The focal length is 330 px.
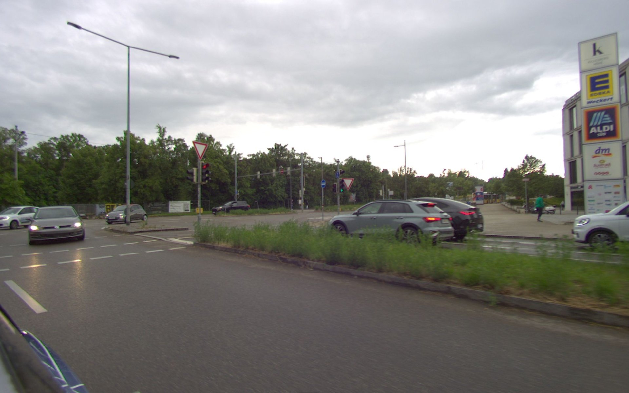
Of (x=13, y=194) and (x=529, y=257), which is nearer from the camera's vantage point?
(x=529, y=257)

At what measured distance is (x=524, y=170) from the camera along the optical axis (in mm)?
38795

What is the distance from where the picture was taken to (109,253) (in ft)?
32.0

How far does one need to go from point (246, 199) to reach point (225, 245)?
51.4 m

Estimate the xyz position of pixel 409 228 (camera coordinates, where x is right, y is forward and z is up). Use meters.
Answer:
(2.87, 9.44, -0.92)

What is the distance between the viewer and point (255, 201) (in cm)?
6359

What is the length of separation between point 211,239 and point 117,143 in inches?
1757

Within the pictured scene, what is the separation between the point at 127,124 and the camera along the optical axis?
20.6 meters

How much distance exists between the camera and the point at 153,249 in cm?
1041

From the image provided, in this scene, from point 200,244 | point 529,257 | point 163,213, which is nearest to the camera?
point 529,257

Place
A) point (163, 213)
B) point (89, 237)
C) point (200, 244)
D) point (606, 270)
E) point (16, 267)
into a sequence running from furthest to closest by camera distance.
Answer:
1. point (163, 213)
2. point (89, 237)
3. point (200, 244)
4. point (16, 267)
5. point (606, 270)

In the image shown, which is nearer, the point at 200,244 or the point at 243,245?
the point at 243,245

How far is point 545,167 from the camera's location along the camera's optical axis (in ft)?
125

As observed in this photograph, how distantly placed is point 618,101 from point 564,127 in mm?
42396

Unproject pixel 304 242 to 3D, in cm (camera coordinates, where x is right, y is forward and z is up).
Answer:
(-12, 765, -108)

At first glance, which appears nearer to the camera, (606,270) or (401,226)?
(606,270)

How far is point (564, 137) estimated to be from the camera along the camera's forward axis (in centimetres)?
5116

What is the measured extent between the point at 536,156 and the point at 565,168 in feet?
57.7

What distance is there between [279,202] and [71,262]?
59319 mm

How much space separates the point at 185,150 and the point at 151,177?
6.35m

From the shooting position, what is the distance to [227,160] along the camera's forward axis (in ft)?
191

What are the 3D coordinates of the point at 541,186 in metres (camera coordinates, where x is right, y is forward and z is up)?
(26.46, 37.26, 1.00)

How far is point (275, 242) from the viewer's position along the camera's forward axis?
8172 mm
